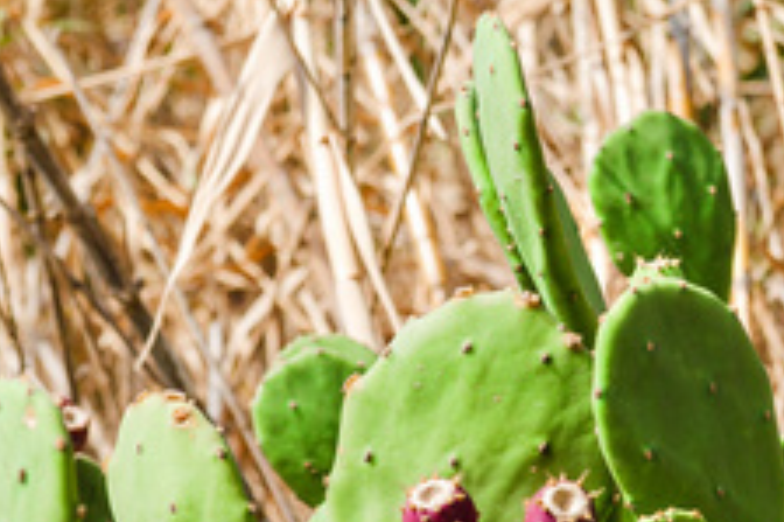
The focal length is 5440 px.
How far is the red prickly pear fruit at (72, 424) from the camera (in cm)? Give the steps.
Edges: (64, 397), (82, 452)
True size ≈ 3.2 cm
Size in the image = √((82 − 64)² + (452 − 397)²) = 58 px
Depth = focal length × true size / size in the image = 5440 × 3.2 / 58 = 300.1 cm
